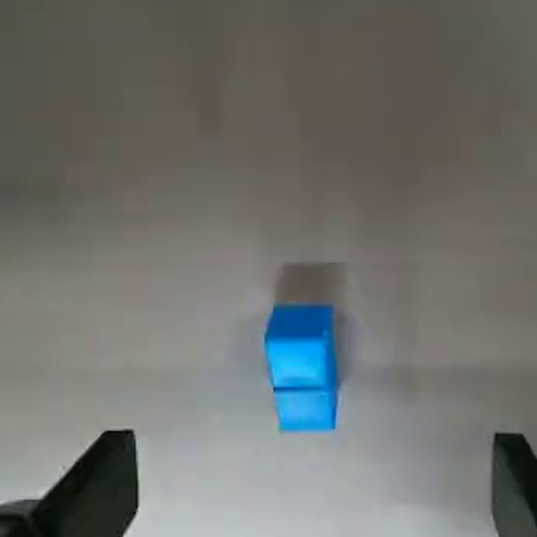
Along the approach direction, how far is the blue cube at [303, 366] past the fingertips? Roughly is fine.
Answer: 3 centimetres.
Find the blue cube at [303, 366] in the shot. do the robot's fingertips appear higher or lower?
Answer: Lower.
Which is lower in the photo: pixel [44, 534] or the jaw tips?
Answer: Pixel [44, 534].
